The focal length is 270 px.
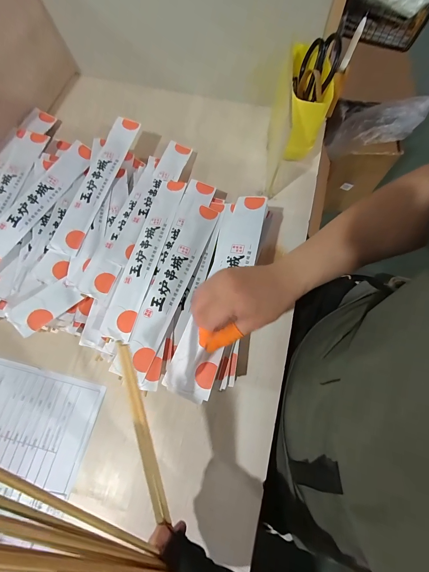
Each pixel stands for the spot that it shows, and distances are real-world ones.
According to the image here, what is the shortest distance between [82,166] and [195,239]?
0.820 ft

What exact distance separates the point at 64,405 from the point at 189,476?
201 millimetres

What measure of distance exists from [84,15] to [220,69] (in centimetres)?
28.2

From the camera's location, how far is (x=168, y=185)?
468 mm

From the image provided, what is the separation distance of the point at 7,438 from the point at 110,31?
755 mm

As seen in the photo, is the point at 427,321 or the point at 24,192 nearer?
the point at 427,321

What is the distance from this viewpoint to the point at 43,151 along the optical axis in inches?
19.35

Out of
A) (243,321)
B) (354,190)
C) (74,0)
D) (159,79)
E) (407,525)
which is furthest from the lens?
(354,190)

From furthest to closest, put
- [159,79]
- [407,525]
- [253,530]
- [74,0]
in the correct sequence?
1. [159,79]
2. [74,0]
3. [253,530]
4. [407,525]

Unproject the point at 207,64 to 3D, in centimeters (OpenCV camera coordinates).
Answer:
(-1.5, -45.8, 56.0)

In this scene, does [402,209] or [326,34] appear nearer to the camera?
[402,209]

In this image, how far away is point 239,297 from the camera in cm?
27.9

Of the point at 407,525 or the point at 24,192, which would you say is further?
the point at 24,192

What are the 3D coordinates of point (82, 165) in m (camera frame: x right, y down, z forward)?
(-0.232, -0.212, 0.475)

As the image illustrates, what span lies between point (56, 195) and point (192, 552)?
1.675 ft

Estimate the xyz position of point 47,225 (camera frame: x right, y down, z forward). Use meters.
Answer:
(-0.274, -0.099, 0.446)

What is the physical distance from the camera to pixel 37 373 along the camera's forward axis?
0.40 meters

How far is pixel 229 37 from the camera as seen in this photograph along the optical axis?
503 mm

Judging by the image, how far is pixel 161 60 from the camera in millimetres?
579

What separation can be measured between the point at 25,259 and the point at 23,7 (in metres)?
0.49

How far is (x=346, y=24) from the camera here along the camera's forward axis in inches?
19.78

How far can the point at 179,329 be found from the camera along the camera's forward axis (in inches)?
15.19

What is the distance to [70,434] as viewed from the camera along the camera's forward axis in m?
0.37
